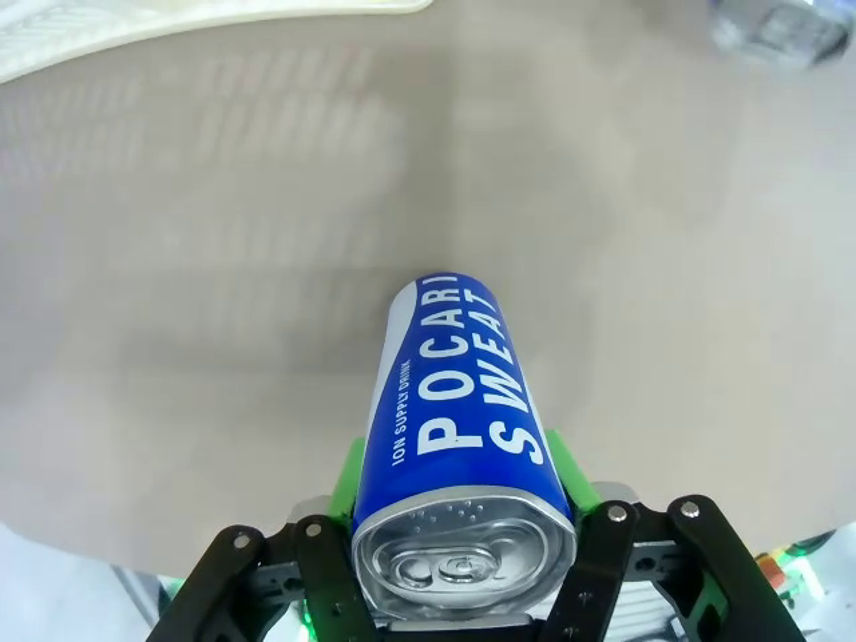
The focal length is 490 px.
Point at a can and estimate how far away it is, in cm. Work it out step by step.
Position in the image: (460, 400)
Edge pixels: (365, 448), (548, 444)
Size in the image = sqrt((548 - 365)^2 + (448 - 444)^2) = 183 px
Real size ≈ 4.5 cm
Depth = focal length * real size / size in the image = 490 * 4.5 / 183 = 12.0 cm
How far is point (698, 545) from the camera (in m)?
0.084
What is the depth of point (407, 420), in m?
0.113
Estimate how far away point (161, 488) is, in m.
0.258
